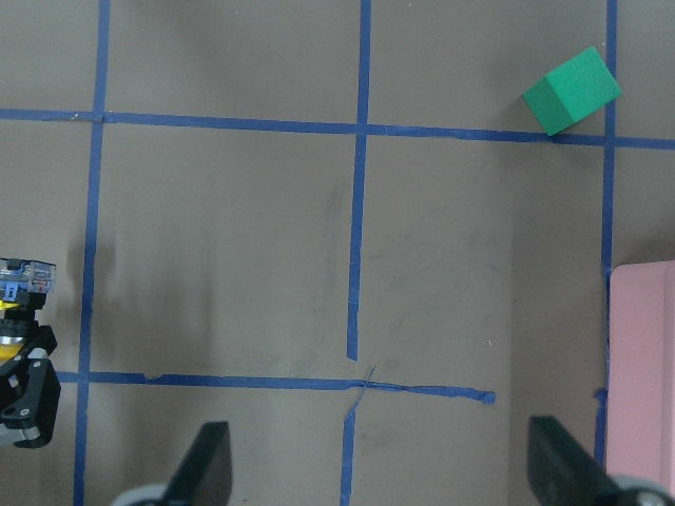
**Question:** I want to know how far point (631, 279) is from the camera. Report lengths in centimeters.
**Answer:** Looking through the camera, point (631, 279) is about 42.1 cm away.

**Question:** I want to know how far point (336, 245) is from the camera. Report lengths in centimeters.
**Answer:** Looking through the camera, point (336, 245) is about 45.1 cm away.

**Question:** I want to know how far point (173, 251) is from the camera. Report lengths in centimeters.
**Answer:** Looking through the camera, point (173, 251) is about 44.7 cm away.

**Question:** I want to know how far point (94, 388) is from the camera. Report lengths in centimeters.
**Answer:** Looking through the camera, point (94, 388) is about 44.5 cm away.

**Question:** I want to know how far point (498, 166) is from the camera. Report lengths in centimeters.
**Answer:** Looking through the camera, point (498, 166) is about 45.5 cm away.

